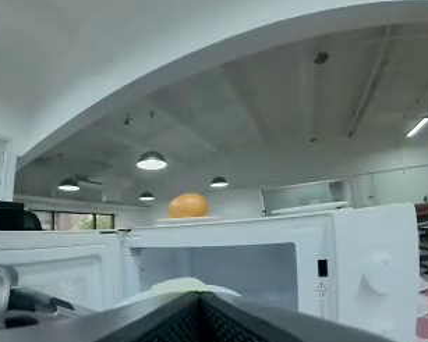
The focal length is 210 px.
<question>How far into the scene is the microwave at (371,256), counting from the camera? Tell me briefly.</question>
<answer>0.19 m from the camera.</answer>
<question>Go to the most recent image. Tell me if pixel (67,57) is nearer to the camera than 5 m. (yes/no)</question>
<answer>yes</answer>
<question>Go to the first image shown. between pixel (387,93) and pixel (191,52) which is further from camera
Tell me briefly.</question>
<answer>My answer is pixel (387,93).</answer>
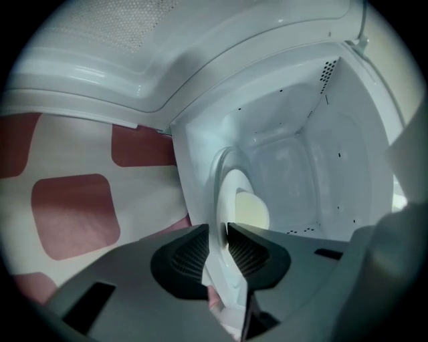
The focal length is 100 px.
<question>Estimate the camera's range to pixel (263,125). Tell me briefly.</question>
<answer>0.20 m.</answer>
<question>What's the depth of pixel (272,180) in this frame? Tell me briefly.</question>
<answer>0.29 m from the camera.</answer>
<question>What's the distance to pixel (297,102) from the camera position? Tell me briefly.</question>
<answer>Pixel (297,102) sits about 0.11 m away.</answer>
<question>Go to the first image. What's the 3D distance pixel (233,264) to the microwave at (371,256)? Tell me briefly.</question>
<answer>About 0.39 m.</answer>
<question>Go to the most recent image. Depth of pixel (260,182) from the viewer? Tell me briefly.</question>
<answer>Somewhere near 0.31 m.</answer>
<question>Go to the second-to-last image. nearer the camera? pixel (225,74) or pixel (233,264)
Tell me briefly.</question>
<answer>I'd say pixel (233,264).</answer>
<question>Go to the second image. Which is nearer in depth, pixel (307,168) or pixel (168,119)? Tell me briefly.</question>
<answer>That would be pixel (168,119).</answer>
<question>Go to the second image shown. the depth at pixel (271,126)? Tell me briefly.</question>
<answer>Somewhere near 0.21 m.</answer>
